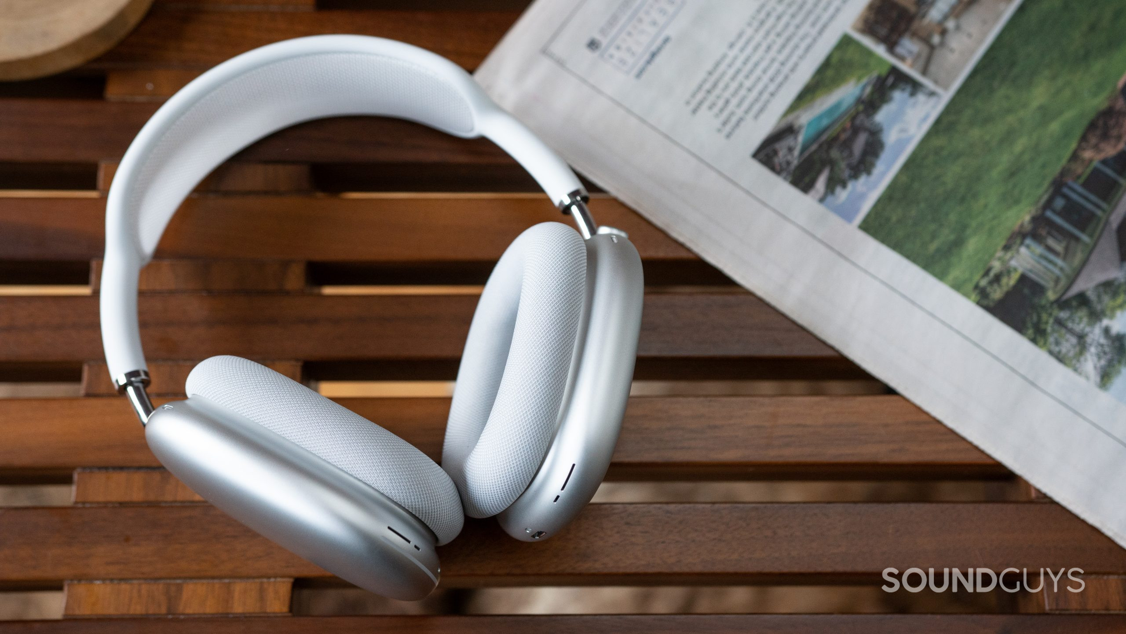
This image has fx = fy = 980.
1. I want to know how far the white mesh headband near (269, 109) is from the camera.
Approx. 0.378 m
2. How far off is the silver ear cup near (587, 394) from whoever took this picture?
Approx. 0.287 m
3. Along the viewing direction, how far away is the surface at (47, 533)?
Approx. 0.351 m
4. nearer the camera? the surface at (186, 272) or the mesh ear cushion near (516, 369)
The mesh ear cushion near (516, 369)
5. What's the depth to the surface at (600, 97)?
Approx. 0.412 m
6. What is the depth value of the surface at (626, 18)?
Approx. 0.423 m
